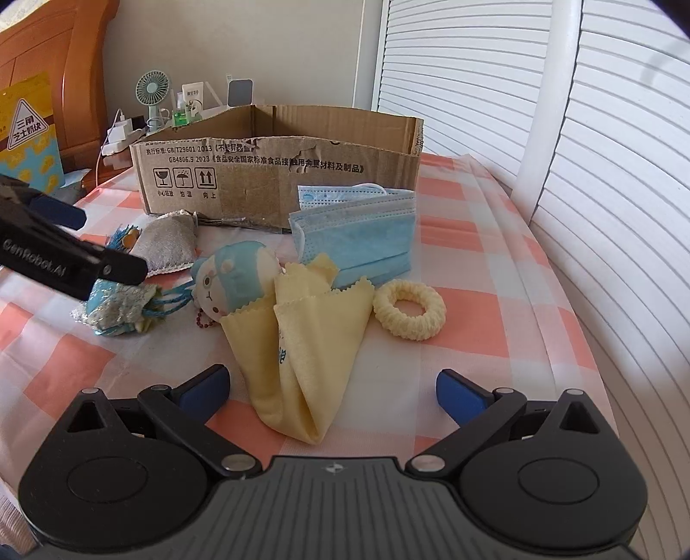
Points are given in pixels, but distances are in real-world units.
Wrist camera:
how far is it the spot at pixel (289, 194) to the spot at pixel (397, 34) approx 82.7 cm
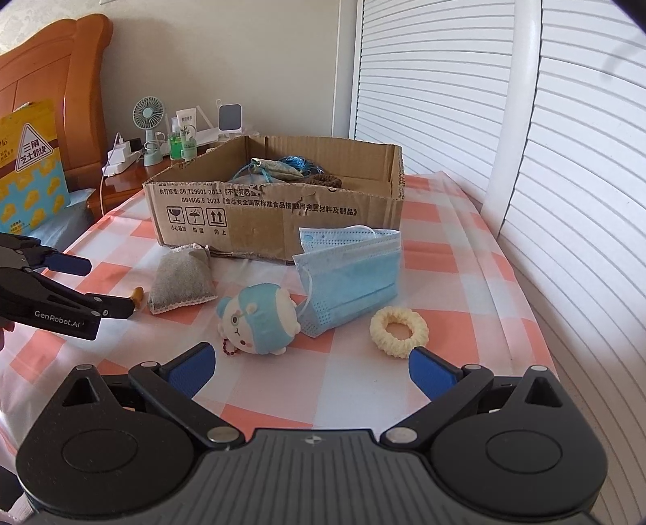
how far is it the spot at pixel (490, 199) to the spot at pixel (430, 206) approx 10.2 cm
